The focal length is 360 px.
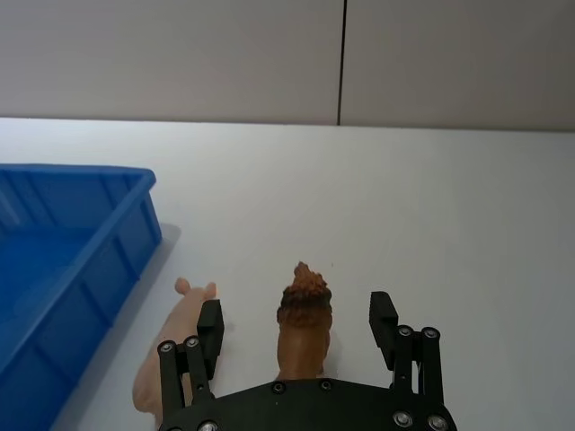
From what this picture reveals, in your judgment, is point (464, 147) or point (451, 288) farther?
point (464, 147)

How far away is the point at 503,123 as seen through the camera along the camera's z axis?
497 millimetres

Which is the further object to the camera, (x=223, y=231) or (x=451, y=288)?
(x=223, y=231)

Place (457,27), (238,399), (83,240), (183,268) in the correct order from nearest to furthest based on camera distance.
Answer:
1. (238,399)
2. (183,268)
3. (83,240)
4. (457,27)

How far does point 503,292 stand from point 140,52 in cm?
53.3

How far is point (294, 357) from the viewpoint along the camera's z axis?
0.637 ft

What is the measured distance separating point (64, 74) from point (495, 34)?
23.73 inches

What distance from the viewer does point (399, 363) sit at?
0.14m

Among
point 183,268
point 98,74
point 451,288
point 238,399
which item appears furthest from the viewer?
point 98,74

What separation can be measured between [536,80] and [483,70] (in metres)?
0.07

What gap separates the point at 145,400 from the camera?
7.35 inches

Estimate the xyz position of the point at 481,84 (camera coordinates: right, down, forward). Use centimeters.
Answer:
(26.0, -17.5, 46.8)

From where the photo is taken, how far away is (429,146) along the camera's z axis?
46.4cm

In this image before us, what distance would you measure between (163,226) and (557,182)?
44.1 cm

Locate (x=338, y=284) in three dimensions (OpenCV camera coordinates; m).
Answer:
(0.045, 0.060, 0.309)

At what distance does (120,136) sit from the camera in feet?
1.71

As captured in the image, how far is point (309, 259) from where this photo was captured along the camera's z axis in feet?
1.09

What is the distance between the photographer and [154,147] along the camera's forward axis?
49.5 centimetres

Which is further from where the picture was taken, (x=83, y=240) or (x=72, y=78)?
(x=72, y=78)

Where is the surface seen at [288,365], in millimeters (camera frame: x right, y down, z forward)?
(1, 82, 194)

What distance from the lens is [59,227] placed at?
36.8 centimetres

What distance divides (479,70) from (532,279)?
0.29 m

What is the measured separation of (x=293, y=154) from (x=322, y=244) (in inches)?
6.44
